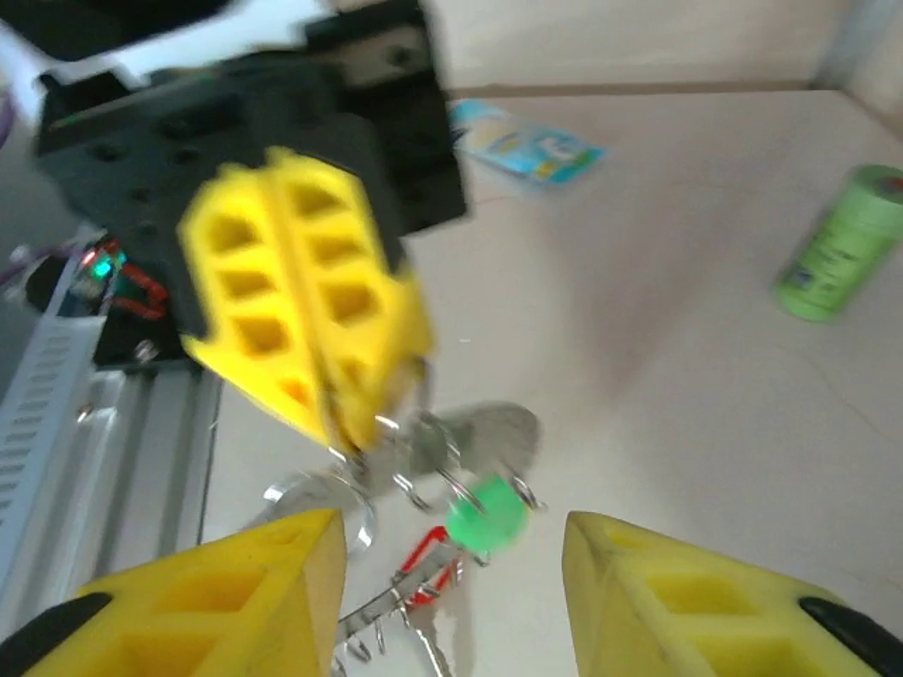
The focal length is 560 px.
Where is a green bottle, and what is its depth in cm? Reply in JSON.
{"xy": [851, 243], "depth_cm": 36.9}
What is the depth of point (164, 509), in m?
0.304
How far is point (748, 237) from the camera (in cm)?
48.6
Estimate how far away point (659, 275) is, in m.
0.447
